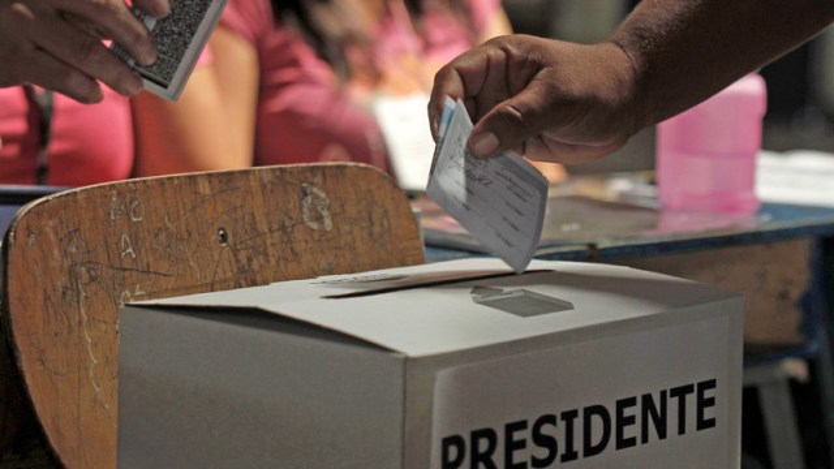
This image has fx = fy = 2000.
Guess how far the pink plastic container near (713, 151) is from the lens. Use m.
2.19
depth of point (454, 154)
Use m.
1.29
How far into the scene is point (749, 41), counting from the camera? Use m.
1.42
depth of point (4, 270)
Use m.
1.31
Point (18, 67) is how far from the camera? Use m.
1.61
